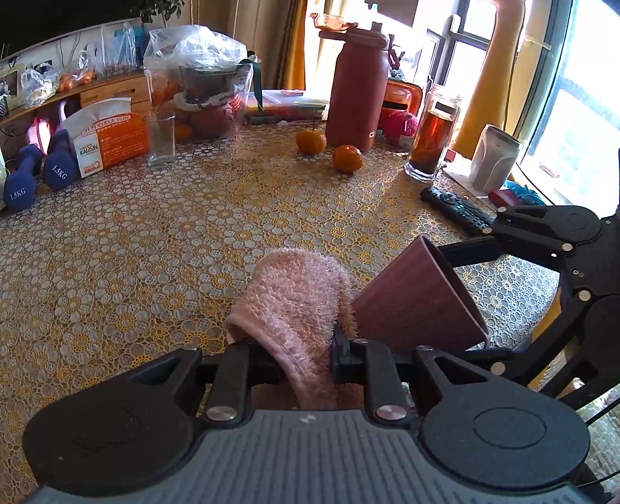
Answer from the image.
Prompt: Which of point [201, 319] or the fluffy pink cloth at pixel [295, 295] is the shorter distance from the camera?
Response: the fluffy pink cloth at pixel [295, 295]

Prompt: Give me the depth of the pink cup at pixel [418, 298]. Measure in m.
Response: 0.136 meters

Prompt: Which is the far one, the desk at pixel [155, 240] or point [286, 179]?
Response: point [286, 179]

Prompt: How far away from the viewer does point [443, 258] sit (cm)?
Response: 18.4 centimeters

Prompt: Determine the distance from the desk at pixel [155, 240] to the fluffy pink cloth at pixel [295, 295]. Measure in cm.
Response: 22.3 centimeters

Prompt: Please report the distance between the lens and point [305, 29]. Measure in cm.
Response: 119.3 centimeters

